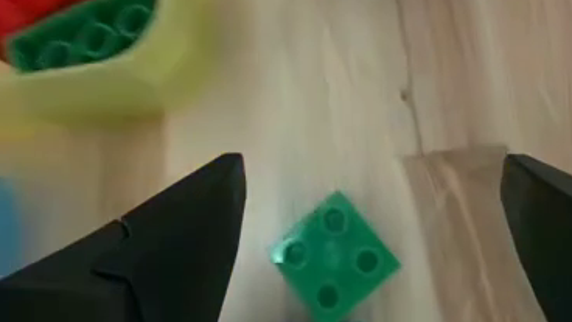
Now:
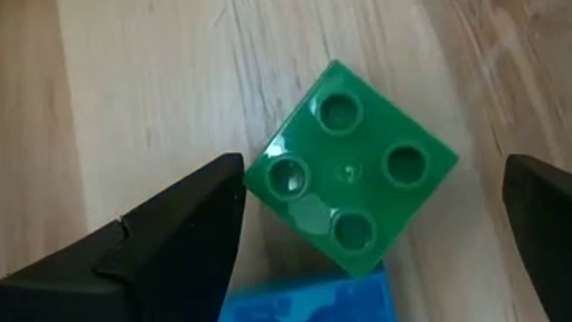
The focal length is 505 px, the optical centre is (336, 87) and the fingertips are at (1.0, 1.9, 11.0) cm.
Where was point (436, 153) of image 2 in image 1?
[386, 259]
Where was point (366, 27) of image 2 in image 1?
[363, 170]
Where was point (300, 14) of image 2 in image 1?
[322, 159]
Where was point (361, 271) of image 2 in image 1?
out of view
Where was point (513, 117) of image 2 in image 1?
[454, 235]
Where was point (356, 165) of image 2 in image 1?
[338, 256]
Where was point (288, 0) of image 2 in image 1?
[315, 149]
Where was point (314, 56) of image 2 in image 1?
[328, 187]
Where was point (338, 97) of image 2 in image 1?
[334, 211]
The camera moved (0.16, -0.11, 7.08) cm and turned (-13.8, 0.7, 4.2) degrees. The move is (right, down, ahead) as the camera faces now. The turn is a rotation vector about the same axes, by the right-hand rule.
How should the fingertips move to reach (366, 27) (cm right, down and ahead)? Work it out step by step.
Same point in image 1: (363, 170)
Lens distortion: small
With the camera's turn undone = (363, 170) rotated by (13.8, -0.7, -4.2) degrees = (358, 46)
Parallax in y = 46 - 27 = 19 px
Pixels from centre = 46 - 87 = -41 px
Depth = (focal length · move down - pixels from centre · move ahead) / parallax = (505 · (-0.11) - (-41) · 7.08) / 19 = (-55.55 - (-290.28)) / 19 = 234.73 / 19 = 12.4 cm
Right of the camera = (x - centre x) · depth / focal length = (366 - 336) · 12.4 / 505 = 0.7 cm
Down from the camera = (y - centre y) · depth / focal length = (27 - 87) · 12.4 / 505 = -1.5 cm
Offset = (right, down, depth) - fingertips = (0.7, -1.5, 12.4) - (1.0, 1.9, 11.0) = (-0.3, -3.4, 1.4) cm
Is that point where the fingertips would close? no
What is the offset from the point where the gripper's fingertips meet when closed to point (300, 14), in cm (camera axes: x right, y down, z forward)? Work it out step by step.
Same point in image 1: (322, 159)
Lens distortion: small
With the camera's turn undone = (322, 159) rotated by (13.8, -0.7, -4.2) degrees = (317, 38)
Parallax in y = 38 - 14 = 24 px
Pixels from centre = 38 - 87 = -49 px
Depth = (focal length · move down - pixels from centre · move ahead) / parallax = (505 · (-0.11) - (-49) · 7.08) / 24 = (-55.55 - (-346.92)) / 24 = 291.37 / 24 = 12.1 cm
Right of the camera = (x - centre x) · depth / focal length = (300 - 336) · 12.1 / 505 = -0.9 cm
Down from the camera = (y - centre y) · depth / focal length = (14 - 87) · 12.1 / 505 = -1.7 cm
Offset = (right, down, depth) - fingertips = (-0.9, -1.7, 12.1) - (1.0, 1.9, 11.0) = (-1.9, -3.6, 1.1) cm
Is that point where the fingertips would close? no
